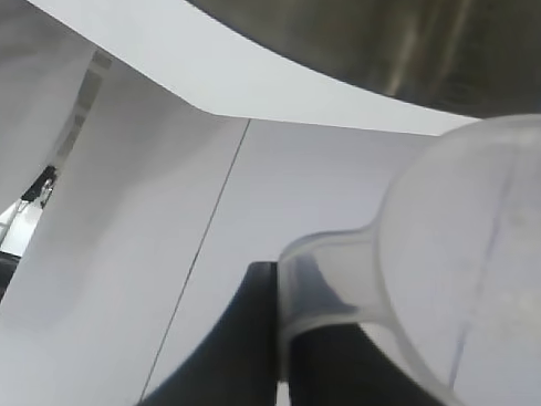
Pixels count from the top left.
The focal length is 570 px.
Question: Give me the direct distance from the spot at pixel (240, 357) to the spot at pixel (91, 305). [millimeters]
Answer: 886 millimeters

Question: Along the viewing direction, how far away is the spot at pixel (117, 83) in millimeters?
Answer: 1056 millimeters

Question: What is the distance between the spot at pixel (300, 158) and the spot at pixel (85, 160), measured point to point in millimeters?
Answer: 518 millimeters

Question: am i right that the spot at pixel (300, 158) is further from camera than the spot at pixel (91, 305)
Answer: no

